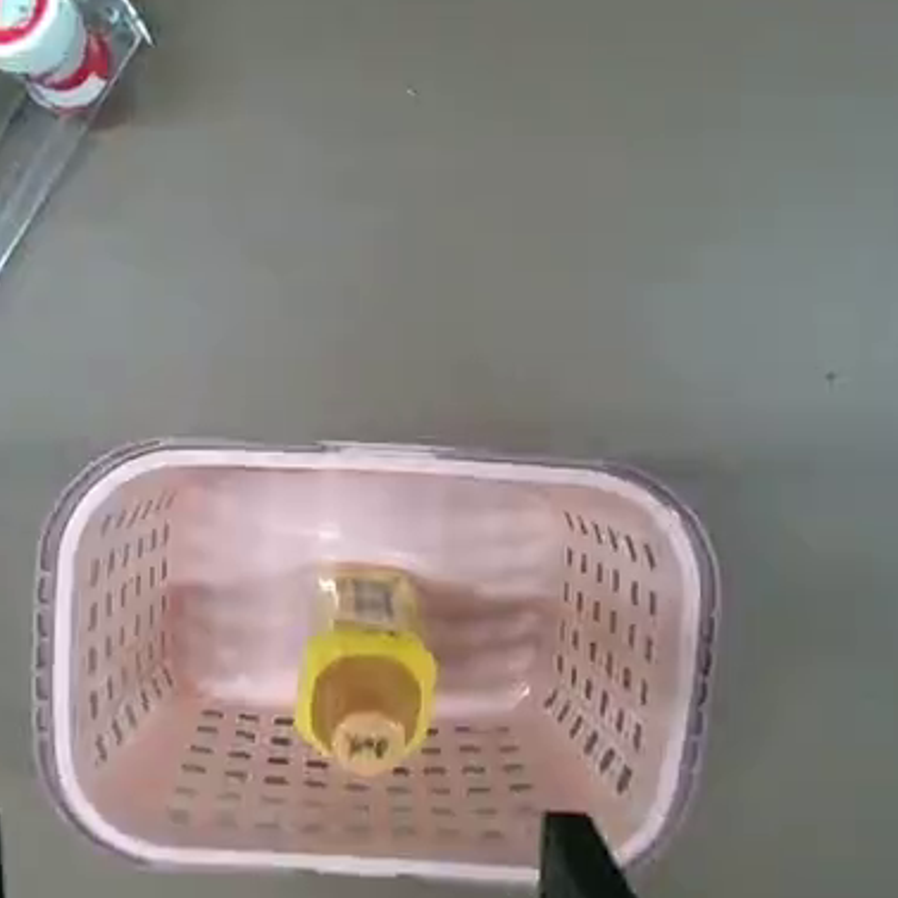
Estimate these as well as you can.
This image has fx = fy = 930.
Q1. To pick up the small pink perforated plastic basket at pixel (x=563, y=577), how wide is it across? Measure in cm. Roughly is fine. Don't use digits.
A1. Twenty centimetres

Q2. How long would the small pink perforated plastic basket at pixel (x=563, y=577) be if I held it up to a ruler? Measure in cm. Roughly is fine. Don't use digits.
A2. Thirty centimetres

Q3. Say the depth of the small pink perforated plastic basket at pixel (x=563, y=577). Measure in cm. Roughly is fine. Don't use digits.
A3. Fifty-five centimetres

